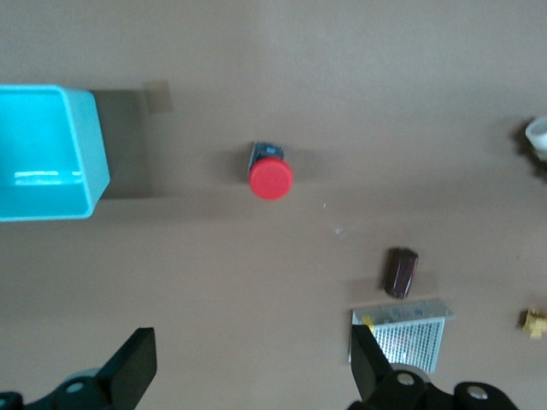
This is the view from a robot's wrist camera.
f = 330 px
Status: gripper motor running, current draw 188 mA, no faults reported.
which is nearer, the cyan box at pixel (x=47, y=154) or the point at (x=243, y=339)
the cyan box at pixel (x=47, y=154)
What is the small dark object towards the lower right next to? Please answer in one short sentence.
The small dark object is next to a pale perforated basket.
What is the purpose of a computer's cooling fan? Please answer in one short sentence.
A cooling fan moves air to carry heat away from the computer's components.
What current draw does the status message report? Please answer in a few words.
188 mA
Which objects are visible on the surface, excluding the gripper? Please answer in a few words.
Cyan bin, red-topped blue object, dark cylinder, perforated basket, white cup-like object, yellow object
Distance between the cyan box at pixel (x=47, y=154) and the red button at pixel (x=271, y=178) please
(Unit: cm) Round it.
23 cm
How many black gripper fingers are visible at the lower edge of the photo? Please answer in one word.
Two
